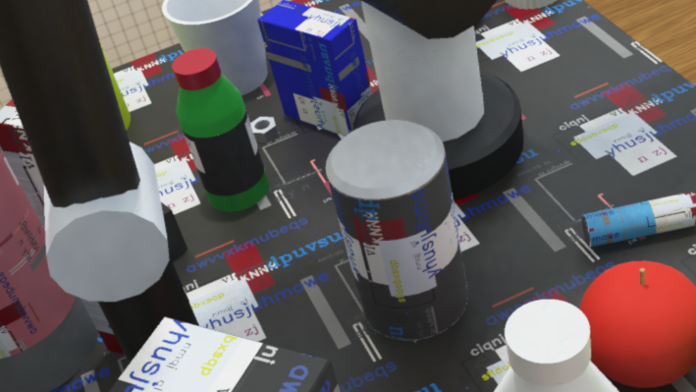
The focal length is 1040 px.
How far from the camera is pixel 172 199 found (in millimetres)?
771

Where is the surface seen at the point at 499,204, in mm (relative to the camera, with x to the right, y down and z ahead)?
(102, 6, 699)

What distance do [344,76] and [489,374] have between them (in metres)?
0.258

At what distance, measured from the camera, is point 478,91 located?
27.70 inches

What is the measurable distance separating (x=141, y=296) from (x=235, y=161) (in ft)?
0.715

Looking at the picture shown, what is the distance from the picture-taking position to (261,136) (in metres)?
0.797

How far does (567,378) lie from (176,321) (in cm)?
14.8

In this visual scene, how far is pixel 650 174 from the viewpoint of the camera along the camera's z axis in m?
0.693

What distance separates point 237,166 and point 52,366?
0.183m

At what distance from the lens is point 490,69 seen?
0.818 m

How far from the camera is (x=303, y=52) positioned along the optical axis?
75.5 centimetres

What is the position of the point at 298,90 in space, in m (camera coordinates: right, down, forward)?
(-0.037, -0.079, 0.789)

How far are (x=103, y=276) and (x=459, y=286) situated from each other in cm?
22.0

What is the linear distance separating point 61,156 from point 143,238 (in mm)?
54

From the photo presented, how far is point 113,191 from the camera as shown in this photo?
0.477 meters

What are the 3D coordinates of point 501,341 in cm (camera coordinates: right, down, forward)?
(9.0, 8.6, 61.1)

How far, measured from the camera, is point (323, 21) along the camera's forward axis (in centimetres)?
74.6

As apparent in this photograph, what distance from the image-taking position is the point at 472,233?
2.243 ft
